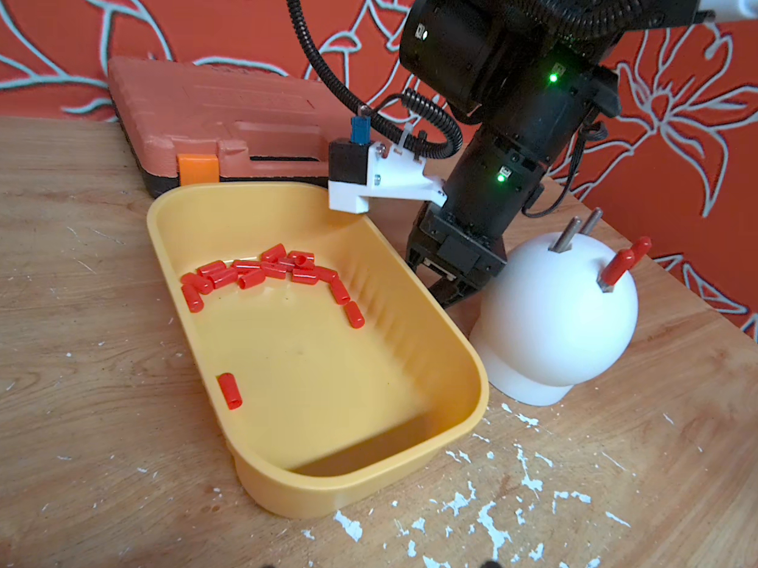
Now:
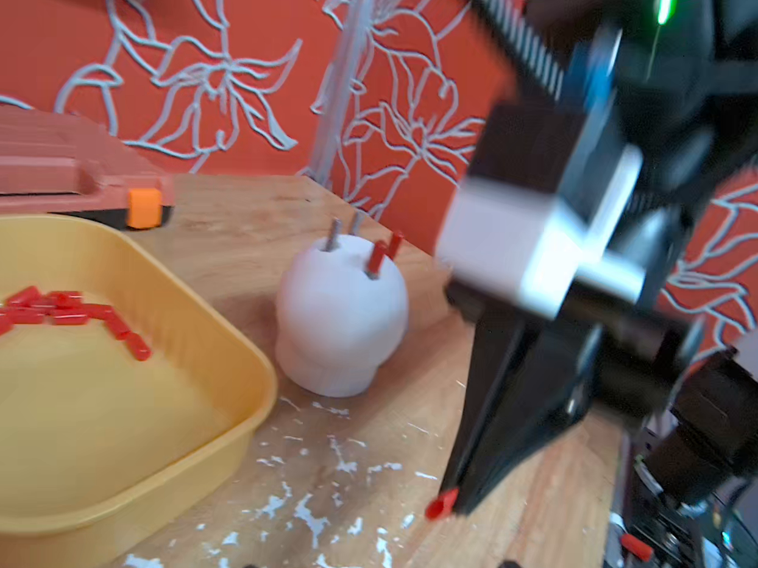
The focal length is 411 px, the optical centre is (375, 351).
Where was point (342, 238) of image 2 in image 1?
[575, 238]
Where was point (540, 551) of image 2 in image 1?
out of view
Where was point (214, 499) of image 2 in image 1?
[406, 480]
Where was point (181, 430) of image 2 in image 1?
[383, 404]
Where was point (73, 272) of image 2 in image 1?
[311, 236]
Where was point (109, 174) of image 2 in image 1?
hidden
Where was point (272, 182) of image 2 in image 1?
hidden
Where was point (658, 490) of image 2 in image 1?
out of view
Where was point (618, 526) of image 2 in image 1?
out of view
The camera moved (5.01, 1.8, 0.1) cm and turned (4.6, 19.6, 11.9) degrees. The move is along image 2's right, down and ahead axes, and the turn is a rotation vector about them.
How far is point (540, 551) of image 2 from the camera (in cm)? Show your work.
Same point in image 1: out of view, so can't triangulate
Depth ≈ 32.2 cm
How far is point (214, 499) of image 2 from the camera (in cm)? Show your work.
Same point in image 1: (406, 480)
Lens distortion: small, but non-square pixels can throw off triangulation
Depth ≈ 25.9 cm
